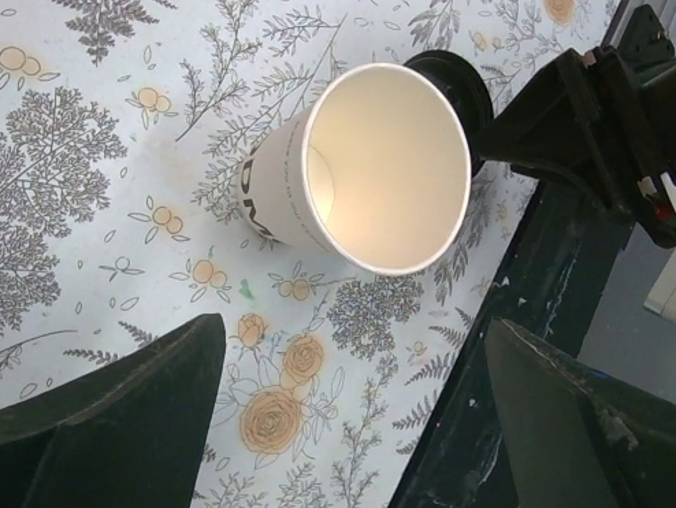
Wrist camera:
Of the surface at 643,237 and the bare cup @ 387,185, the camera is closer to the bare cup @ 387,185.
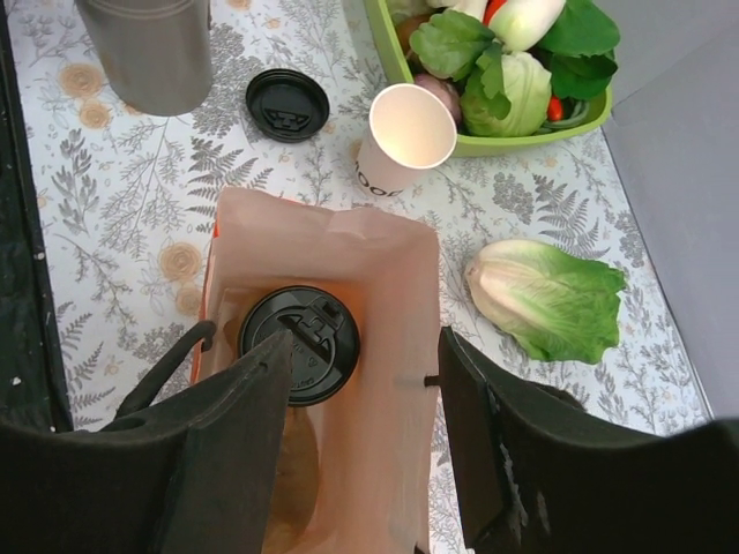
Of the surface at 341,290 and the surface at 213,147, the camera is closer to the surface at 341,290.
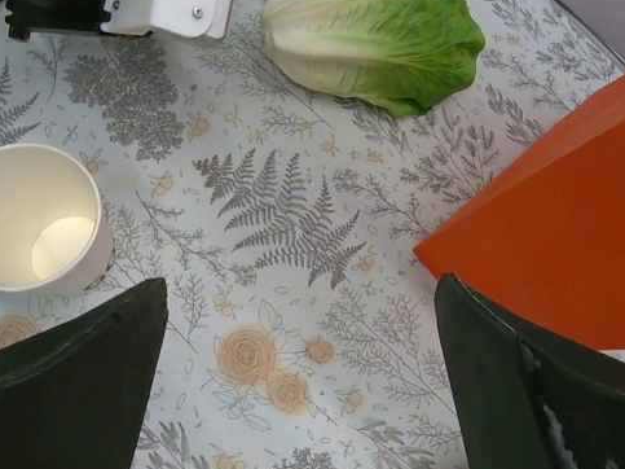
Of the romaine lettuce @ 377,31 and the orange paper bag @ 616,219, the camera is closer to the orange paper bag.
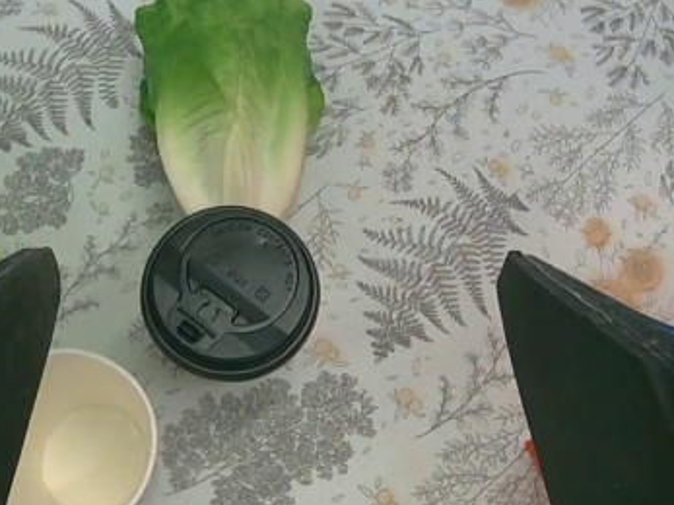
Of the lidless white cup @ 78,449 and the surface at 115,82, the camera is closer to the lidless white cup @ 78,449.
